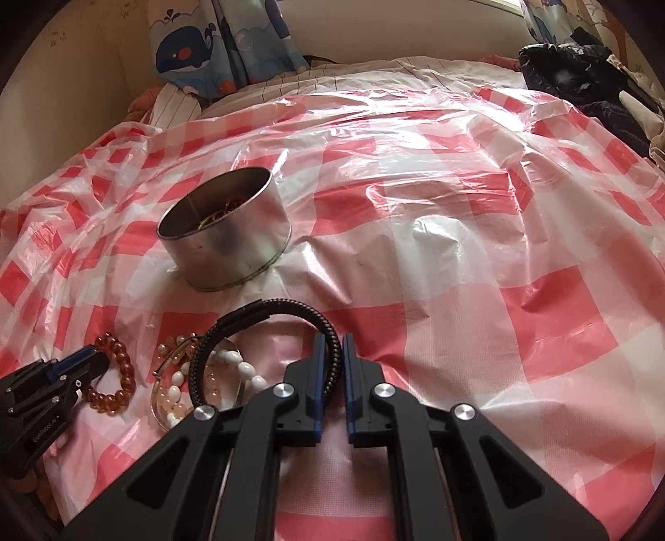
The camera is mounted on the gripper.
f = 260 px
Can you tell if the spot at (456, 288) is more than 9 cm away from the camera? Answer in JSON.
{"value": true}
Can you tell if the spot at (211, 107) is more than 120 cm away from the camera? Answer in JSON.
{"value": false}
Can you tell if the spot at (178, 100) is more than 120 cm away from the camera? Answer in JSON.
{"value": false}
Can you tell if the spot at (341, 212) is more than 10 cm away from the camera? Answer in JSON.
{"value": true}
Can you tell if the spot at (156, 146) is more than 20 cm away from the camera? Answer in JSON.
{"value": true}
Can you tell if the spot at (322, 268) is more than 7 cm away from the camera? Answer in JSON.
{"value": true}
